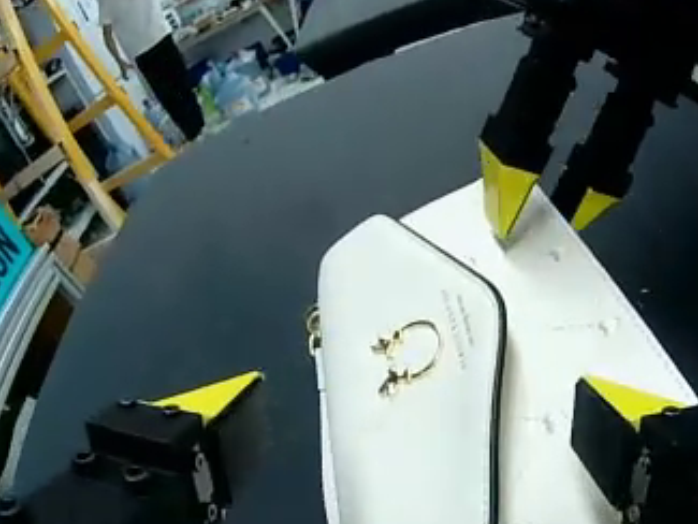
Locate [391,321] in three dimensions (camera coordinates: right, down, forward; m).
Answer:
(0.019, 0.027, 0.206)

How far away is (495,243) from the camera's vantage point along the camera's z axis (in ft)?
0.696

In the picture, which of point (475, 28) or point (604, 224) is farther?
point (475, 28)

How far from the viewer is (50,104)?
1.133 m

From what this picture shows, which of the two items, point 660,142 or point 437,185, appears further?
point 437,185

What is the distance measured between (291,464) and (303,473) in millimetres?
10

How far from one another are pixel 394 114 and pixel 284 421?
1.212 ft

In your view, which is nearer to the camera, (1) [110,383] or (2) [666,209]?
(2) [666,209]

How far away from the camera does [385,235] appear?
24.8 cm

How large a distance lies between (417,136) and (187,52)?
4673 mm

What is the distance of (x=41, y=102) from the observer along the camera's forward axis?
1.112m

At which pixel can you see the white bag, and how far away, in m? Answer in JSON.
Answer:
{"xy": [409, 447], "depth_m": 0.160}

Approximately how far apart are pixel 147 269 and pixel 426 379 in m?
0.415

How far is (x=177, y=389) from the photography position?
0.322m

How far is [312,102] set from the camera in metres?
0.662

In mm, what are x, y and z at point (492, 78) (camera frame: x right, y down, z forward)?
(160, -209, 468)

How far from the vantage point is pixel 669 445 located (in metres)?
0.063

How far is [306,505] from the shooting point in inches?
8.39
